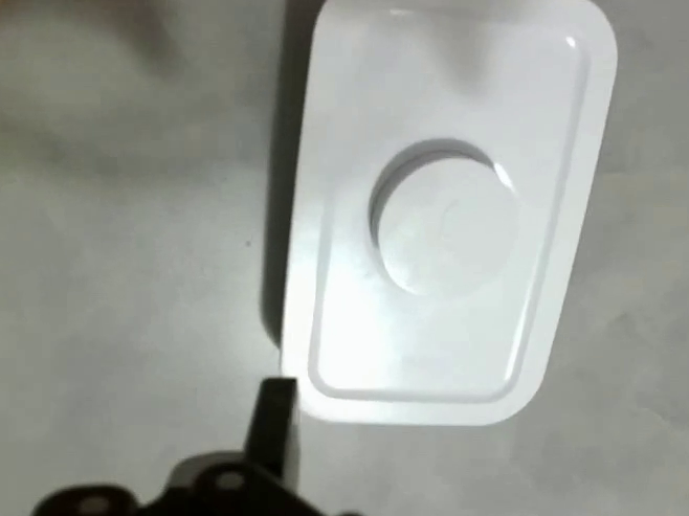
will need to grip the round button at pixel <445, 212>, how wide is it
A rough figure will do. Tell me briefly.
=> The true width of the round button at pixel <445, 212> is 51 mm.
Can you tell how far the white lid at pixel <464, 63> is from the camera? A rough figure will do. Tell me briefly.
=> The distance between the lens and the white lid at pixel <464, 63> is 259 mm.
